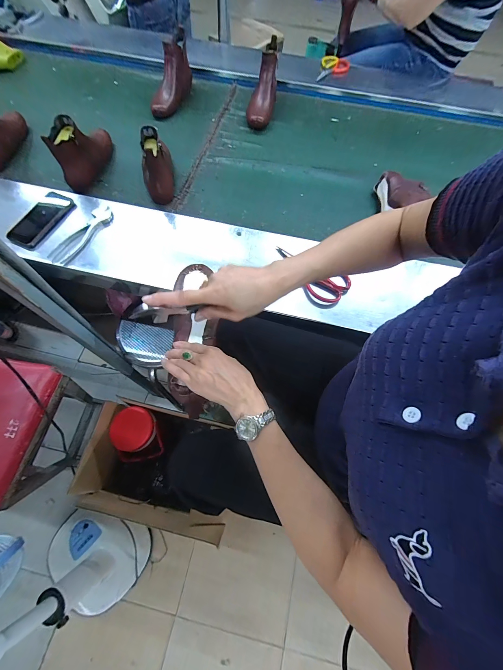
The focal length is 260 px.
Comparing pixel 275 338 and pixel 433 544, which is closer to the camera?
pixel 433 544

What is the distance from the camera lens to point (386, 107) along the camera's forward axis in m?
0.972

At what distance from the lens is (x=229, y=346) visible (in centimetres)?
57.7

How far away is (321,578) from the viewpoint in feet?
0.897

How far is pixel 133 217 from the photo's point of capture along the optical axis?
69.6cm

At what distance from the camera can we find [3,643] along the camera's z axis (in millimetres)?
534

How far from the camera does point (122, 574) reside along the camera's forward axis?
3.092 feet

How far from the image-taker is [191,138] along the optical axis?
879 mm

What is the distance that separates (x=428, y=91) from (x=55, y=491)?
2230 millimetres

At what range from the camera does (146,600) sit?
37.60 inches

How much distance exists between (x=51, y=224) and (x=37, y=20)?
1.125 m

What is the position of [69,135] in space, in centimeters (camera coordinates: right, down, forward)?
(-45.7, -50.2, 65.8)

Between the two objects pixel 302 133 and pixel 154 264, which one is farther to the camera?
pixel 302 133

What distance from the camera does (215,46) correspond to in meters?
1.075

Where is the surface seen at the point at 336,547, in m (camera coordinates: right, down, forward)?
(0.090, 0.227, 0.279)

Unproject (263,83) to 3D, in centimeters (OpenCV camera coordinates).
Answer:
(3.8, -80.7, 84.2)

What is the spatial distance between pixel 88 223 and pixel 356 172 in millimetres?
794

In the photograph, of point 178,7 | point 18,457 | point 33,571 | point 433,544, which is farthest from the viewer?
point 178,7

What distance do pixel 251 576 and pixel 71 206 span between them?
4.578 ft

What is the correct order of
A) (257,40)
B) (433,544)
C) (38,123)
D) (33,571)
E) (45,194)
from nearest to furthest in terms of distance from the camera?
(433,544) → (45,194) → (38,123) → (33,571) → (257,40)

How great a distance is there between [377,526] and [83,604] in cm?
125.5

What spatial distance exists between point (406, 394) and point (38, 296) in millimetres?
616

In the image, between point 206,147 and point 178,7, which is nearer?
point 206,147
